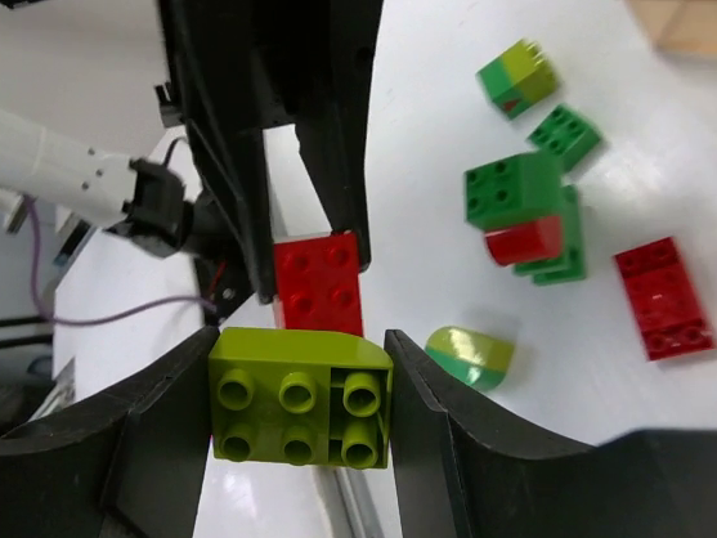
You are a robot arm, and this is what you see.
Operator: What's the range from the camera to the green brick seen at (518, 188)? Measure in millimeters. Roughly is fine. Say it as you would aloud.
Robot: two hundred sixty millimetres
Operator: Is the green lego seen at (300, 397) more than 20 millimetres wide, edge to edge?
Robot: yes
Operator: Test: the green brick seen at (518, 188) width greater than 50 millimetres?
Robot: no
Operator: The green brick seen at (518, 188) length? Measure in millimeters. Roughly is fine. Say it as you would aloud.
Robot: forty-nine millimetres
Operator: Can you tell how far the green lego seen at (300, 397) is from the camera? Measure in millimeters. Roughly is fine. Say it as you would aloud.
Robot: one hundred twenty-seven millimetres
